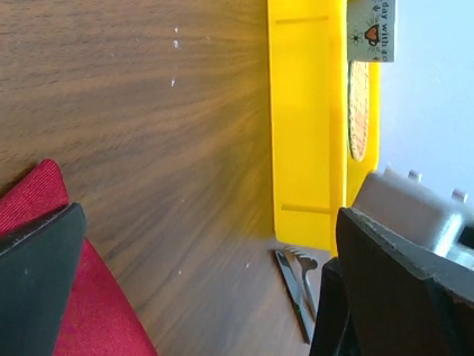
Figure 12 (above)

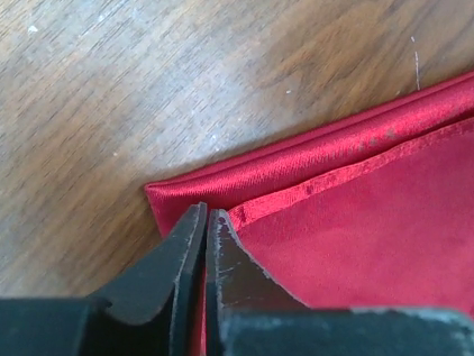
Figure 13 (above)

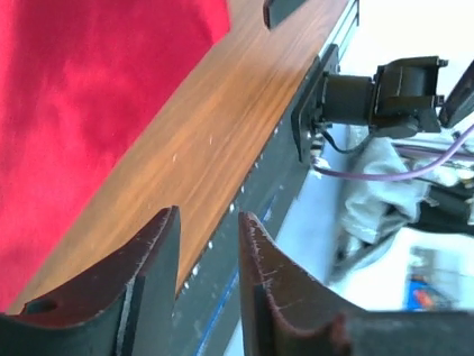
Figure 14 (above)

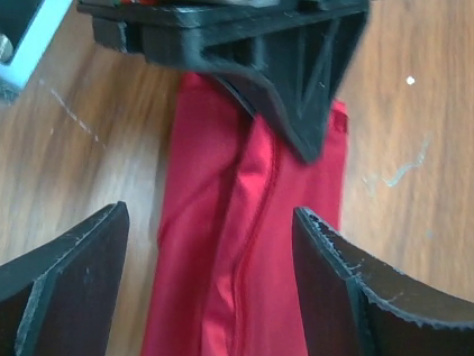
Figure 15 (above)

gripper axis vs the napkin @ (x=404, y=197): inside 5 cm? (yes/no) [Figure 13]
No

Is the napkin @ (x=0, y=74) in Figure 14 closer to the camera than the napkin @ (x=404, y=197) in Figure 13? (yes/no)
Yes

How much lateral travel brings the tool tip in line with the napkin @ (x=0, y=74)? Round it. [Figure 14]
7 cm left

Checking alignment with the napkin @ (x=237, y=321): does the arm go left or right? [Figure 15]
Right

